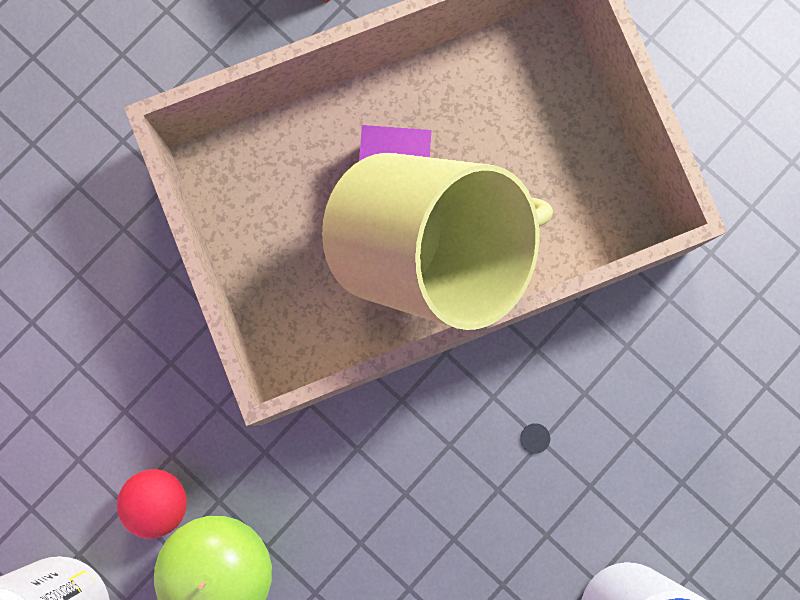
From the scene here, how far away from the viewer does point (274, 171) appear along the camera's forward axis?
658 millimetres

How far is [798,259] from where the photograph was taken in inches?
26.01

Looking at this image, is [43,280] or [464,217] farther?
[43,280]

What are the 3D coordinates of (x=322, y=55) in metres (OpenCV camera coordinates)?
(-0.047, -0.148, 0.607)

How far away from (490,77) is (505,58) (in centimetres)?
1.7

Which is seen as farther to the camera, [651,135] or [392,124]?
[392,124]

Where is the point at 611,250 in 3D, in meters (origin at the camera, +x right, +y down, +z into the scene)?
(0.138, -0.032, 0.656)

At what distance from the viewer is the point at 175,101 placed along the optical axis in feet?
1.932

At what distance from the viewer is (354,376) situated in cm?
57.2

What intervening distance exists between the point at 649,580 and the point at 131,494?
30.5cm

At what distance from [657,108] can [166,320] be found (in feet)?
1.094

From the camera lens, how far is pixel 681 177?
59.7 centimetres

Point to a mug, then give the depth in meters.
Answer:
[456, 243], 0.609 meters

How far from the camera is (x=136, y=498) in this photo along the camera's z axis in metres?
0.596

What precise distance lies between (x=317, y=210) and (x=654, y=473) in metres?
0.276

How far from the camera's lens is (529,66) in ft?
2.197

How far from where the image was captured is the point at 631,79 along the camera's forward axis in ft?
2.016

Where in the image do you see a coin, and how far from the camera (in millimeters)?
[535,438], 642 millimeters
